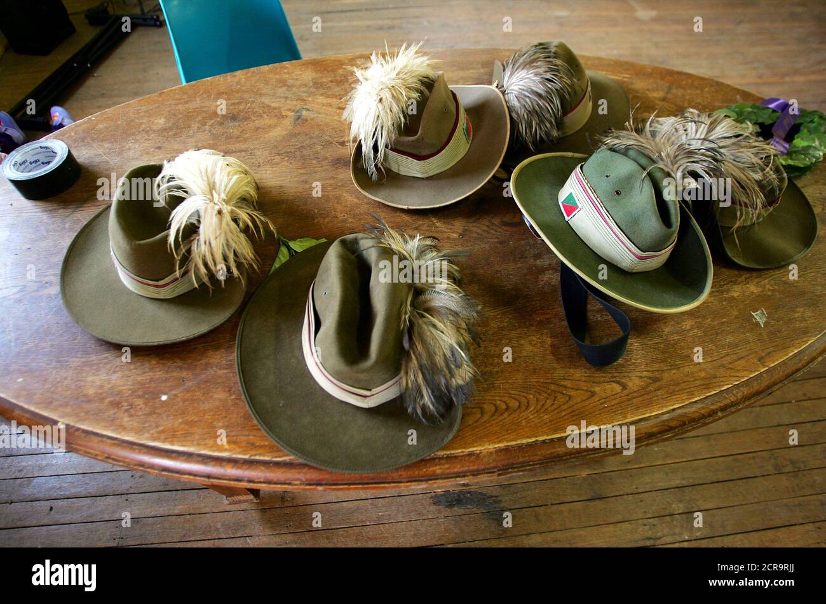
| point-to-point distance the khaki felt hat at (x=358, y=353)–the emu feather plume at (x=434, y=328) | 3.7 inches |
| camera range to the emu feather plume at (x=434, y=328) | 27.4 inches |
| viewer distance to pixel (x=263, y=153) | 40.0 inches |
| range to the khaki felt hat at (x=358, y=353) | 27.4 inches |
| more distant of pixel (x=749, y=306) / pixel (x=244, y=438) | pixel (x=749, y=306) |
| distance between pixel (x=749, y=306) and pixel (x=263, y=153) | 32.1 inches |
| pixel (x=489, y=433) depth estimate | 29.5 inches |
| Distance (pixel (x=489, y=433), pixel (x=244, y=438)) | 12.3 inches |
